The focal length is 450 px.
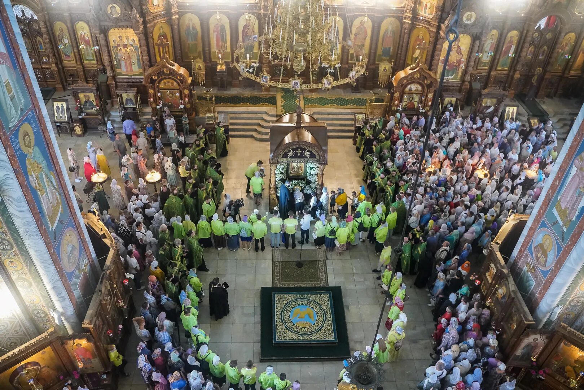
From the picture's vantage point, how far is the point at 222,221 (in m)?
15.2

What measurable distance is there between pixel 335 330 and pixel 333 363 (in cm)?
91

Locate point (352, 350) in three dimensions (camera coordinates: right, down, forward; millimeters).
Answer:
(1620, 4142, 12023)

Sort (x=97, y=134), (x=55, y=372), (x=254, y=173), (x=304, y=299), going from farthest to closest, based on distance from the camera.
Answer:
(x=97, y=134)
(x=254, y=173)
(x=304, y=299)
(x=55, y=372)

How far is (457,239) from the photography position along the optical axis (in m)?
13.7

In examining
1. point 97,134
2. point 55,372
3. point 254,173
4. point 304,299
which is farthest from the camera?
point 97,134

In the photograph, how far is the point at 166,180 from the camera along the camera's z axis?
15.8 m

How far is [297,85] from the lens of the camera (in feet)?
41.1

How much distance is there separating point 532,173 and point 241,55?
1406 cm

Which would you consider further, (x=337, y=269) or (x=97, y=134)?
(x=97, y=134)

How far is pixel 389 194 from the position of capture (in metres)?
15.0

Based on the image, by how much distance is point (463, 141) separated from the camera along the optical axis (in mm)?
18188

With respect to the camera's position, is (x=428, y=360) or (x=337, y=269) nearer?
(x=428, y=360)

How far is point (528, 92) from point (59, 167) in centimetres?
2276

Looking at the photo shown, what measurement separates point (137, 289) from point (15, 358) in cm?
433

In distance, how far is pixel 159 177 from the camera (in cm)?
1619

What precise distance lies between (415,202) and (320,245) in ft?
11.3

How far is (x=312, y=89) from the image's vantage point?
23359 millimetres

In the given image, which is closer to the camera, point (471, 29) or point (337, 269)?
point (337, 269)

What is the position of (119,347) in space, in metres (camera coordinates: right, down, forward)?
(-4.32, 3.84, 11.30)

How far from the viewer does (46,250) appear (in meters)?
8.65

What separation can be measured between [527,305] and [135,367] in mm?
9762

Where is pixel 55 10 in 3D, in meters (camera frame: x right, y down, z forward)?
(-10.70, -8.33, 20.31)
